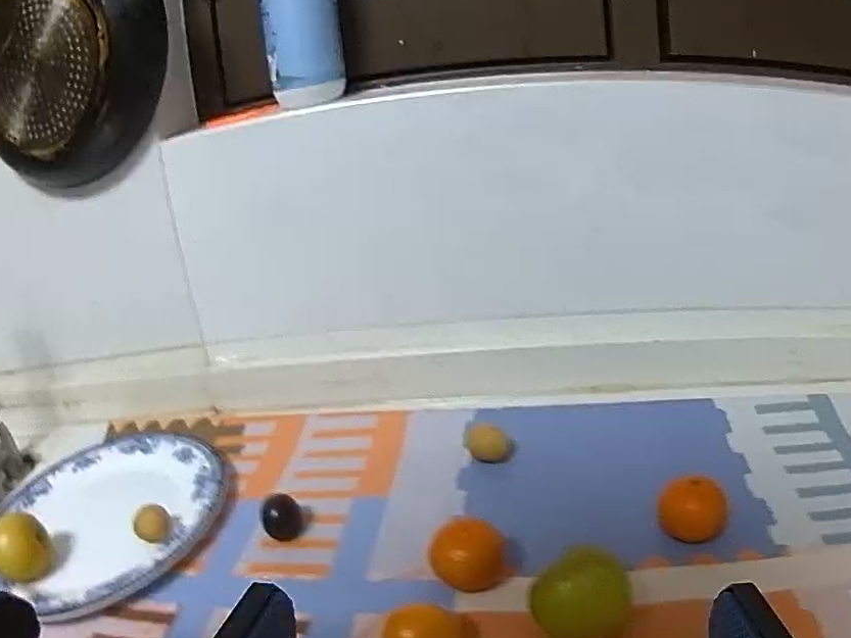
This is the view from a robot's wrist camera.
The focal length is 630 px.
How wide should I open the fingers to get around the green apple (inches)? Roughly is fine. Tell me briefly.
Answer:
2 in, roughly.
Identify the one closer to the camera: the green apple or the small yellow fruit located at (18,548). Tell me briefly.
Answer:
The green apple.
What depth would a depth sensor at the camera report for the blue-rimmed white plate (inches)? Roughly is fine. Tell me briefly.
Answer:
Depth: 17 in.
